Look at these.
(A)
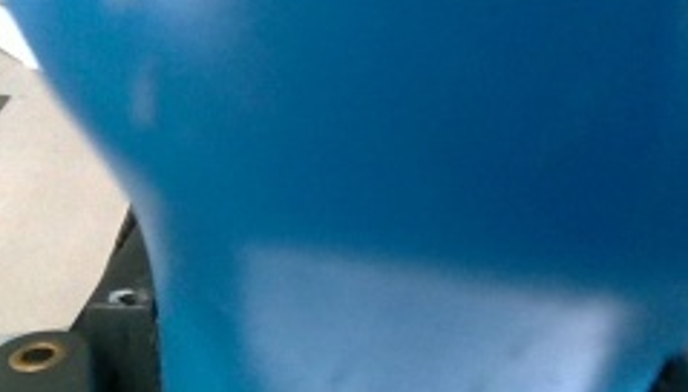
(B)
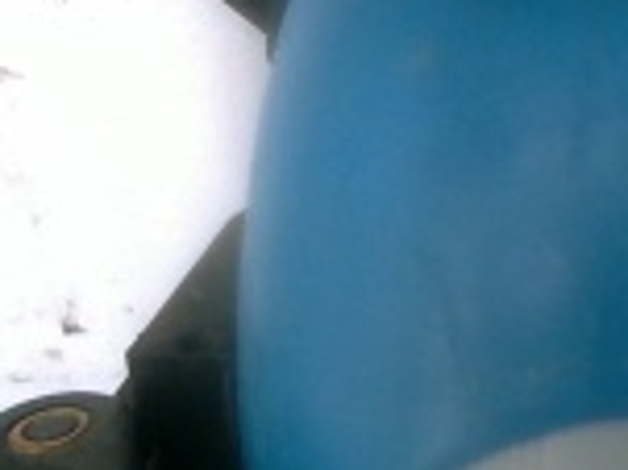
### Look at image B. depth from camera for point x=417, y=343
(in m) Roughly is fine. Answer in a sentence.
Seen from the camera, point x=417, y=343 lies at a depth of 0.07 m.

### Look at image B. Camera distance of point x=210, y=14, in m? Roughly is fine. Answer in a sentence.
Relative to the camera, point x=210, y=14 sits at a depth of 0.28 m.

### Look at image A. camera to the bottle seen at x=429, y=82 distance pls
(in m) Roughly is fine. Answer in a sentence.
From where the picture was taken, the bottle seen at x=429, y=82 is about 0.05 m away.

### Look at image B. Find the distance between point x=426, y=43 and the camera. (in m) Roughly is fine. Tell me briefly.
Looking through the camera, point x=426, y=43 is about 0.07 m away.

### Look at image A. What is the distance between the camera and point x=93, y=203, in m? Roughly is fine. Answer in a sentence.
Seen from the camera, point x=93, y=203 lies at a depth of 1.30 m.

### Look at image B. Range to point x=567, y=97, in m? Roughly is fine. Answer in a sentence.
The distance between the camera and point x=567, y=97 comes out to 0.06 m.

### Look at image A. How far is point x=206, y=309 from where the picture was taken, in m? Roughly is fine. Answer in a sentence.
The distance between the camera and point x=206, y=309 comes out to 0.06 m.

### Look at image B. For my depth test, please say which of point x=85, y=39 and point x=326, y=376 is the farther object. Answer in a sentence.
Depth comparison of point x=85, y=39 and point x=326, y=376: the farther is point x=85, y=39.

